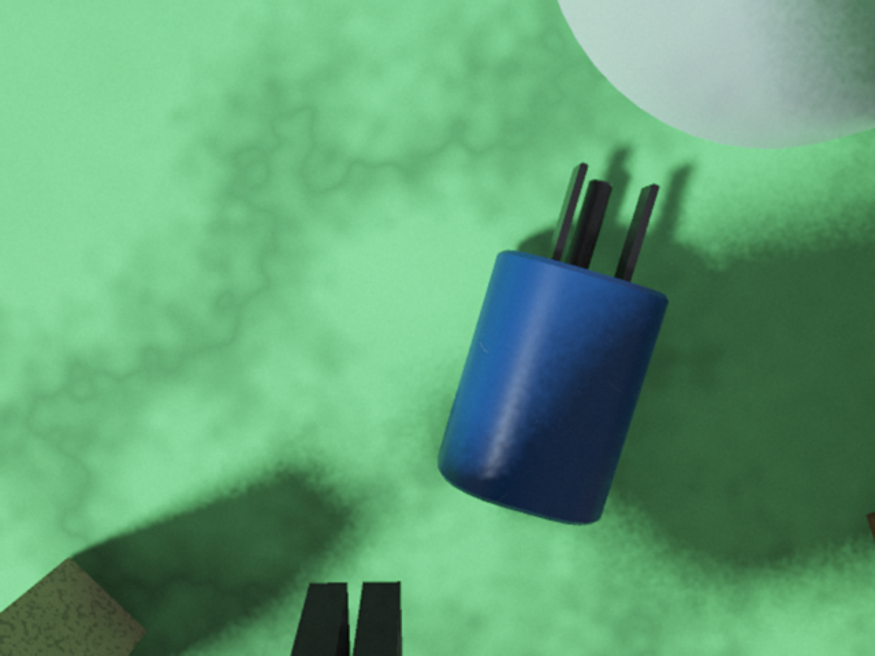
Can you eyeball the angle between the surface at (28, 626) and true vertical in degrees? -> 0
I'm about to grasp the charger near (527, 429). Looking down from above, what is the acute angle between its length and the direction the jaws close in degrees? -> 73
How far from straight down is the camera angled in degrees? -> 5
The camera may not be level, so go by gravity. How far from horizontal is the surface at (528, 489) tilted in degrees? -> 0
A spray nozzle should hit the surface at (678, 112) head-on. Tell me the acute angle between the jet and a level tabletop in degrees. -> 1
